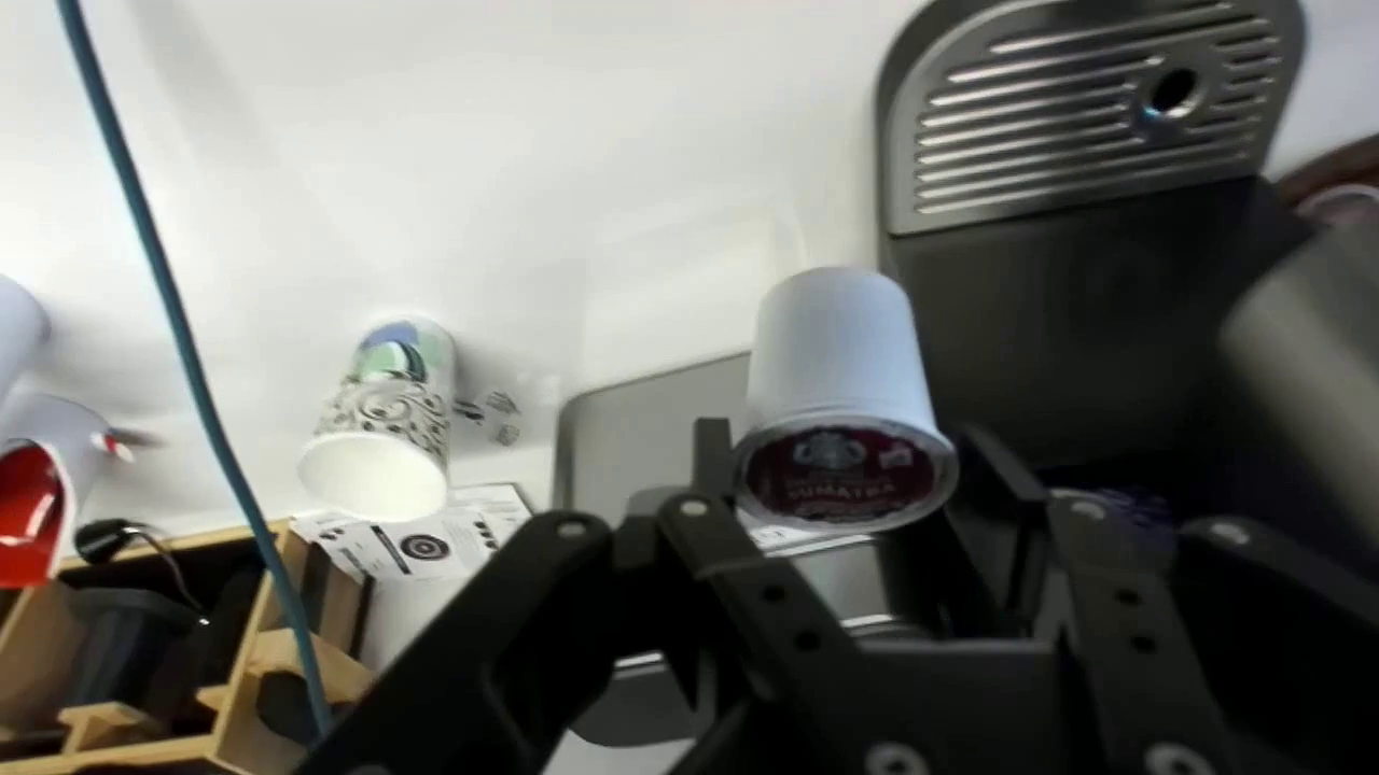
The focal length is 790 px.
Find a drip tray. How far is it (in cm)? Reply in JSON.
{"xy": [1076, 118], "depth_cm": 39.4}
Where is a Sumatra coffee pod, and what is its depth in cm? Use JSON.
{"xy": [836, 350], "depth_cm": 16.7}
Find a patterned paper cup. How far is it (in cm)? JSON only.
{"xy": [388, 409], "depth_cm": 46.9}
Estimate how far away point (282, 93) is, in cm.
41.5
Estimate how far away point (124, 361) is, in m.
0.56
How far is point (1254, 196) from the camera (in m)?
0.42
